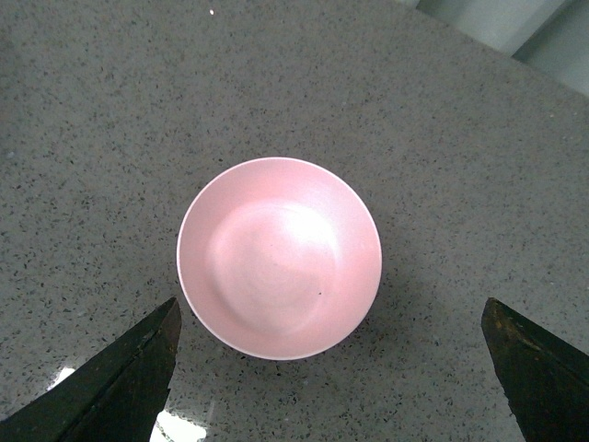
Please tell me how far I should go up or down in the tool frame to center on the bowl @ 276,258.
79 mm down.

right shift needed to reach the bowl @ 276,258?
No.

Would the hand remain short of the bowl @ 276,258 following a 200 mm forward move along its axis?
No.

